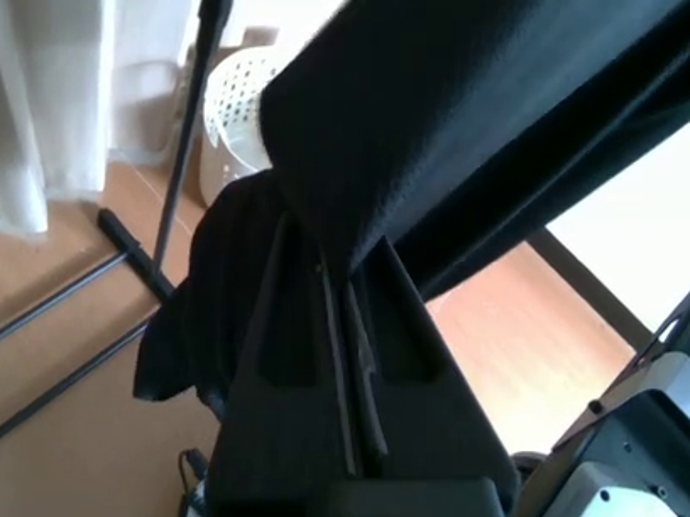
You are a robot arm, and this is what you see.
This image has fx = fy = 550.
Query: Based on this photo, what's the distance between the spot at (x=83, y=2) and the spot at (x=665, y=374)?
[a] 116.3 centimetres
[b] 81.7 centimetres
Result: b
Query: From the camera, how far is the spot at (x=677, y=426)?
[a] 47.1 centimetres
[b] 87.1 centimetres
Result: a
Query: Let me know the depth of the spot at (x=44, y=499).
[a] 95.8 centimetres
[b] 182.4 centimetres
Result: a
